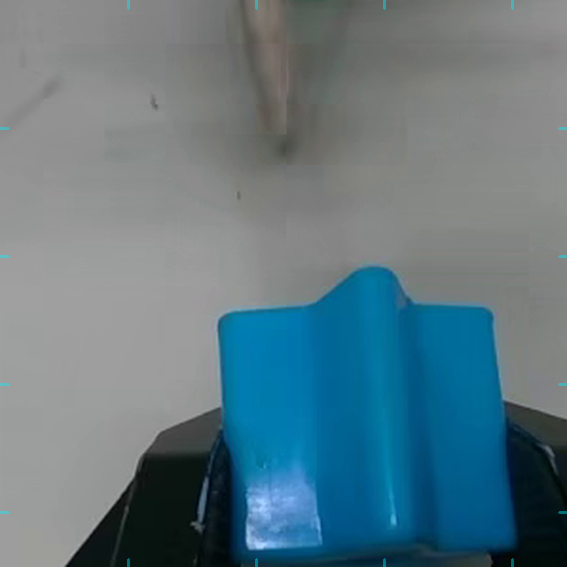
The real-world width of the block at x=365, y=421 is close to 31 millimetres.
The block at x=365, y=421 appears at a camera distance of 74 millimetres.
